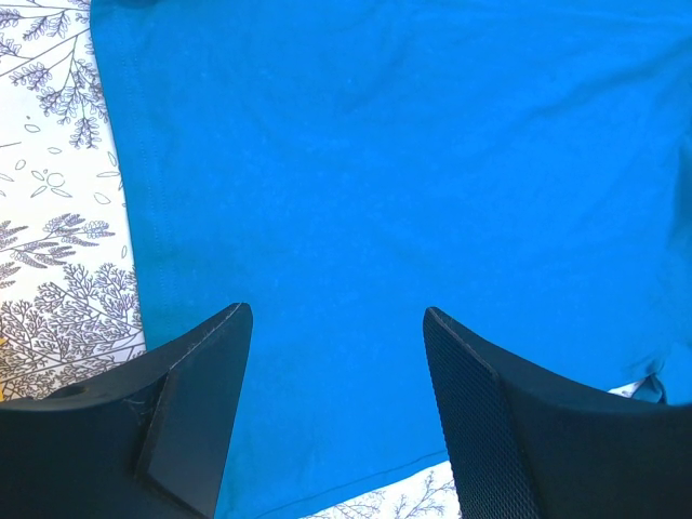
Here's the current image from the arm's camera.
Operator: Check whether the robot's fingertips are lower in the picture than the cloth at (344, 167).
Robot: yes
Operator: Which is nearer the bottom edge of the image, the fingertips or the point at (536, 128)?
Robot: the fingertips
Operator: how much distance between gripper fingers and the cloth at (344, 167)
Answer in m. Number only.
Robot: 0.16
